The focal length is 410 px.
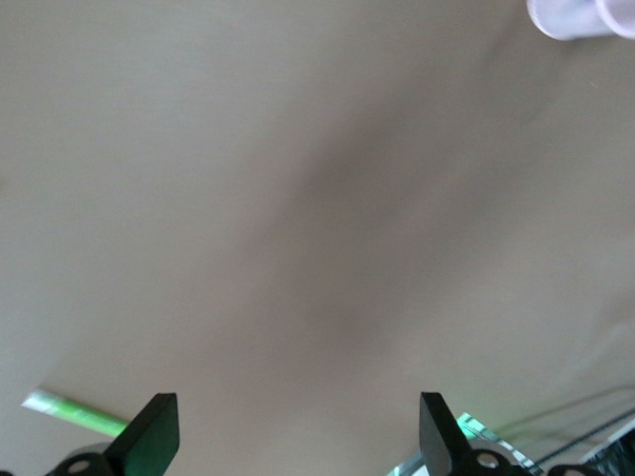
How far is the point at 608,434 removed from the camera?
2.096ft

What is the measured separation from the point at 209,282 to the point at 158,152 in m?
0.150

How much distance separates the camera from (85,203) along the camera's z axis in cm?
41.0

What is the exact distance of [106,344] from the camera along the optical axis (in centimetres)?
47.3

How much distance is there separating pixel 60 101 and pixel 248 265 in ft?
0.767

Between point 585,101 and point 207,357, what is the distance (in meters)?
0.515

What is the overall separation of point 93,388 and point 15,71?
0.354 metres

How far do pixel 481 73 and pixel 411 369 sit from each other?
1.211 feet

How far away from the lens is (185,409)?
1.714 feet

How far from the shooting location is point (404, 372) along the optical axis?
1.777ft

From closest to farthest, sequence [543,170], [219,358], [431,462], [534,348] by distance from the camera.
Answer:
[431,462], [543,170], [219,358], [534,348]

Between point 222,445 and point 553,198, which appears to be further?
point 222,445

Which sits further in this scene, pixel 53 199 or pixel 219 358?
pixel 219 358

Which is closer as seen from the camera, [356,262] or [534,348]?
[356,262]

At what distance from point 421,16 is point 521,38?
10.5cm

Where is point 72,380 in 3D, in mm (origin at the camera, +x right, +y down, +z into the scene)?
(-293, 171, 487)

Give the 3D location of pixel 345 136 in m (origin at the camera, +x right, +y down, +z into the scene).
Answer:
(0.028, -0.103, 0.414)

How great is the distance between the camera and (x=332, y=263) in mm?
467

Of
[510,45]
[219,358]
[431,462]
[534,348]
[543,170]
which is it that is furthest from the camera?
[534,348]

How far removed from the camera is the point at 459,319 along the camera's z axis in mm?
519

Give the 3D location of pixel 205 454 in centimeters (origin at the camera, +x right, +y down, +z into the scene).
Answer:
(-15.5, 29.8, 55.6)

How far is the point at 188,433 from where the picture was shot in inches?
21.19

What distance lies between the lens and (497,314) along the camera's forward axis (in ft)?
1.716
